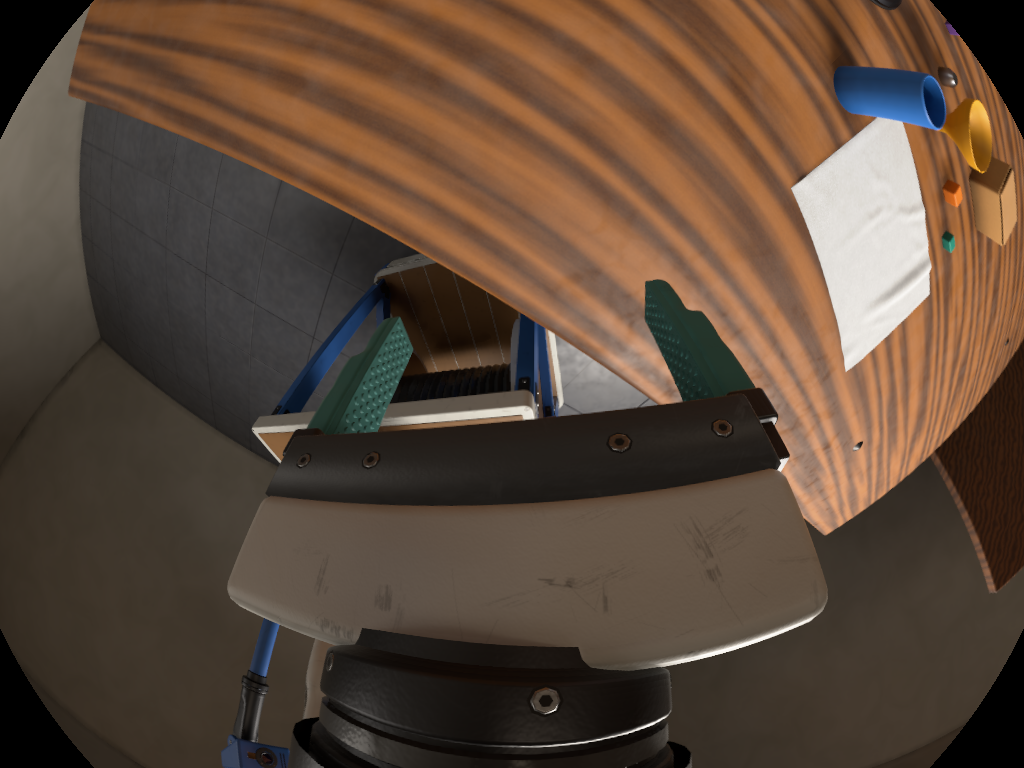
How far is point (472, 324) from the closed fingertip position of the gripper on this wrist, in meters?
1.002

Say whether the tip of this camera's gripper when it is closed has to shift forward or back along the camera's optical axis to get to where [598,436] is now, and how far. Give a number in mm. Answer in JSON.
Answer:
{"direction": "back", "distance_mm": 88}

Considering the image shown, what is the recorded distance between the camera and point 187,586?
1.196 m

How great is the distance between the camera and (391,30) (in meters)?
0.178

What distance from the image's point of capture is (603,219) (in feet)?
0.988

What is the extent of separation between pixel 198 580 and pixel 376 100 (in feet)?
8.751

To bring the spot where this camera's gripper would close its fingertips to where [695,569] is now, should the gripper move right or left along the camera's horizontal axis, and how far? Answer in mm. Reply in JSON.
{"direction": "right", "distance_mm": 22}

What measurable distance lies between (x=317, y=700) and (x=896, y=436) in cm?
128.8

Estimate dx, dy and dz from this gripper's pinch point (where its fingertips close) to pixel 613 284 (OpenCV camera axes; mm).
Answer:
(105, -76, 197)

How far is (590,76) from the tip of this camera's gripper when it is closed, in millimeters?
256

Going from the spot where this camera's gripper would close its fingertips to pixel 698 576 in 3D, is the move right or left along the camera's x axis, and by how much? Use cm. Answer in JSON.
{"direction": "right", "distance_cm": 2.2}

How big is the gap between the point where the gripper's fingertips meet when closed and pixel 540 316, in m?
0.235

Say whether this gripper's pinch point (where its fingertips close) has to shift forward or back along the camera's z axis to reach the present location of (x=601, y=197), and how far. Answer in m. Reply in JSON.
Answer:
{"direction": "forward", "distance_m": 0.137}

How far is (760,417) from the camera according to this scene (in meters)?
0.068

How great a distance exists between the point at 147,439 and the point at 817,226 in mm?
3399

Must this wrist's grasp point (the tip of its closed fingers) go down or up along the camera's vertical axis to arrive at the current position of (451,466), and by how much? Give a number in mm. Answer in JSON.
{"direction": "down", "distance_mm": 46}

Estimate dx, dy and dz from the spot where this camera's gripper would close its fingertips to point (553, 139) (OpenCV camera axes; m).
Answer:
(0.034, -0.191, 0.104)

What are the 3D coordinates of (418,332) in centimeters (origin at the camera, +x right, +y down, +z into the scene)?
(-32.7, -18.0, 115.8)

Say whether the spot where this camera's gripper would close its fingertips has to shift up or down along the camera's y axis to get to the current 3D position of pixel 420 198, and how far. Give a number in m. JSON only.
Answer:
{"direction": "up", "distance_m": 0.153}

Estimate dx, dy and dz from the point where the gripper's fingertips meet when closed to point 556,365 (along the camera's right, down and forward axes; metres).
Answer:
(0.156, -0.036, 1.072)
